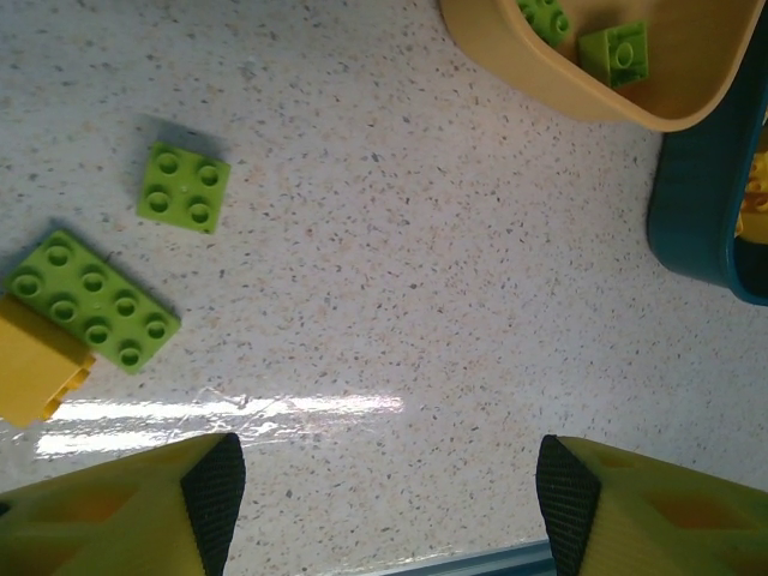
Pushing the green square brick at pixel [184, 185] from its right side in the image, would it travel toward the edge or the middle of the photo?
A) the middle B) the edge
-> B
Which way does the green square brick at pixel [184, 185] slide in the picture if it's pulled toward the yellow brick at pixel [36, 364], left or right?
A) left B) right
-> A
